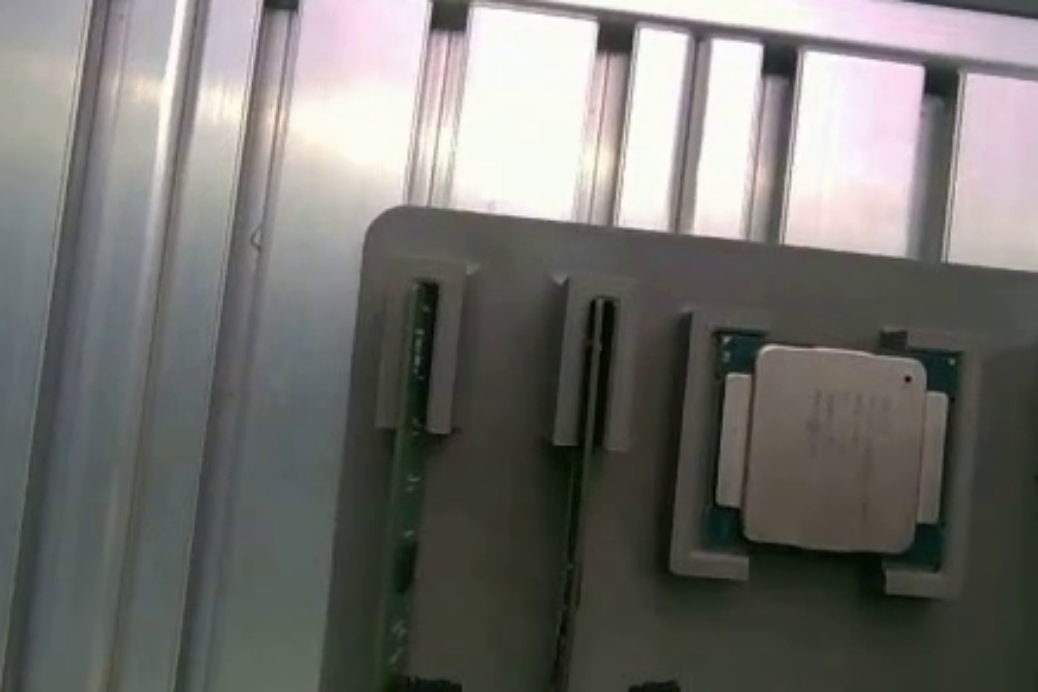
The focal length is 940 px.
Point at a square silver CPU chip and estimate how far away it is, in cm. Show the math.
Position in the image: (837, 415)
Opposite edges: (826, 551), (843, 352)
Size in the image = √((843 − 826)² + (551 − 352)²) = 200 px
Real size ≈ 4.3 cm
Distance = focal length × real size / size in the image = 940 × 4.3 / 200 = 20.2 cm
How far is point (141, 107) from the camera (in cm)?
21.6
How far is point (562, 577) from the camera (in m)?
0.205
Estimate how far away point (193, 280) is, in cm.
21.5
